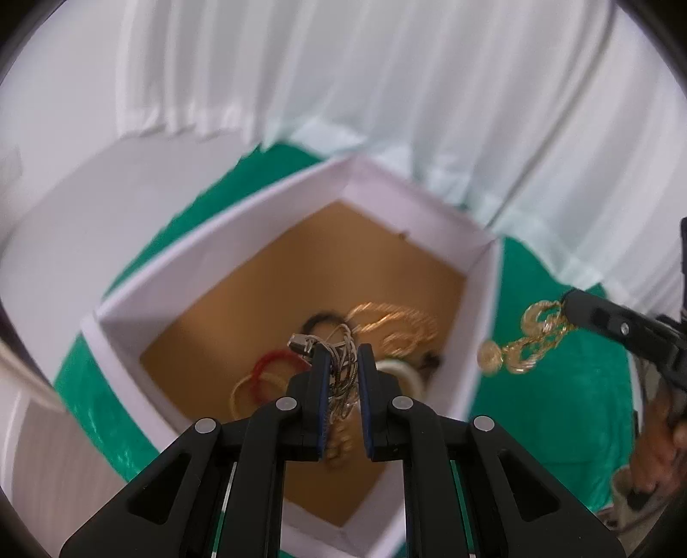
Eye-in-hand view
Measured from the camera, the green cloth at 537,421 is 282 mm away.
Along the viewing axis, the white box at 265,231 lies beyond the clasp at 301,344 by 221 mm.
As far as I can tell, point 508,185 is 506 mm from the camera.
Measured point to point, the clasp at 301,344 and the green cloth at 537,421 are 400 mm apart.
The distance separating point 508,185 and the white box at 265,231 is roughly 547 mm.
Of point 372,439 and point 369,281, the one farther from the camera is point 369,281.
The estimated depth of point 264,250 from the camera is 364 mm.
